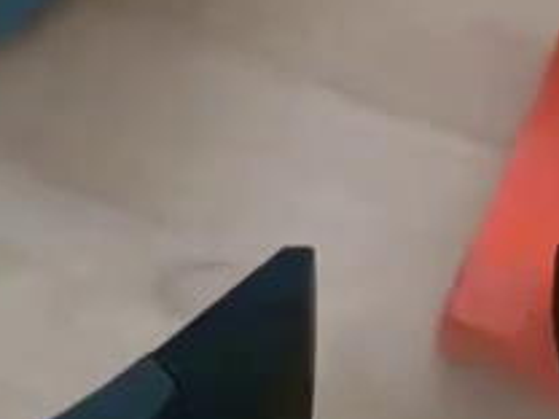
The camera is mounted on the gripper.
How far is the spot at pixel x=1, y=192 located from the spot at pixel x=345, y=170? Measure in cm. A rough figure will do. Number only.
6
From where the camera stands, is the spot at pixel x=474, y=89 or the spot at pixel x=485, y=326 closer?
spot at pixel x=485, y=326
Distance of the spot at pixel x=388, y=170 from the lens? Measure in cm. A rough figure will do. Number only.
15
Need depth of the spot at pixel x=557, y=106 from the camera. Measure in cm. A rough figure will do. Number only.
13
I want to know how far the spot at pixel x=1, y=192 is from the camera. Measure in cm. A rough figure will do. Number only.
15
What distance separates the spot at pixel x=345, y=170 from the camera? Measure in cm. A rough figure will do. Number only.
15
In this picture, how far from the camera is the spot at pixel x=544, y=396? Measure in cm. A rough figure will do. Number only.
13
